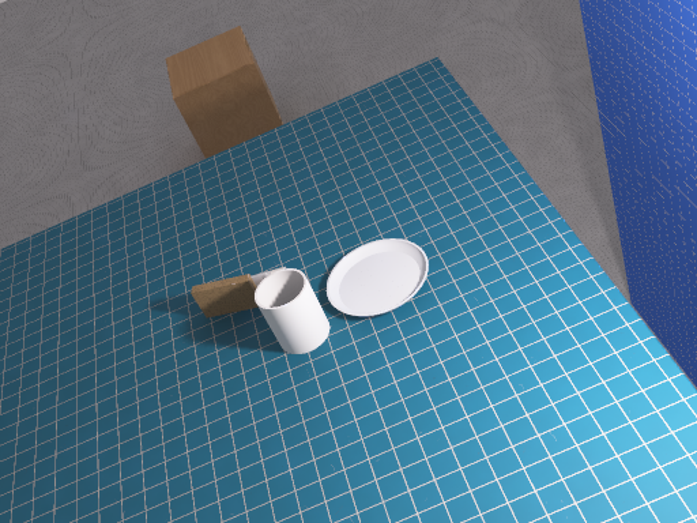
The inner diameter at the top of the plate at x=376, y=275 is 5.2 in.
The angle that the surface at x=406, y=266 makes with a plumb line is 90°.
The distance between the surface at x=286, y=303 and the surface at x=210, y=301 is 4.8 in.
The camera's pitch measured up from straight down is 51°.
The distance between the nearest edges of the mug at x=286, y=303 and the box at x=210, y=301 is 1.0 in.
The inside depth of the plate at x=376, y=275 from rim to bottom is 0.4 in.
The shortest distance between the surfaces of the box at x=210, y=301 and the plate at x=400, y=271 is 3.8 in.
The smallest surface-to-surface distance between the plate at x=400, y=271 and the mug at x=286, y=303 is 0.6 in.
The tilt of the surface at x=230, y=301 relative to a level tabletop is 90°.
